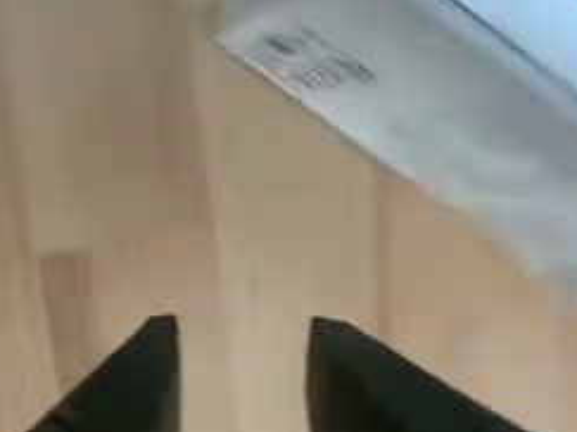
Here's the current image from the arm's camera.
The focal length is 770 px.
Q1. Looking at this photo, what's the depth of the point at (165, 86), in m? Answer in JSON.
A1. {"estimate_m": 0.181}

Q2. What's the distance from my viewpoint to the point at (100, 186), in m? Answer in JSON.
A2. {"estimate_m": 0.180}

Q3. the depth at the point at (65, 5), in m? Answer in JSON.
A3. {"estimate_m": 0.172}

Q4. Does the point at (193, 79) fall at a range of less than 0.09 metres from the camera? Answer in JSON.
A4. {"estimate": false}

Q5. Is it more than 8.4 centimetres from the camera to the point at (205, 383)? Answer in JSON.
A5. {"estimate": true}

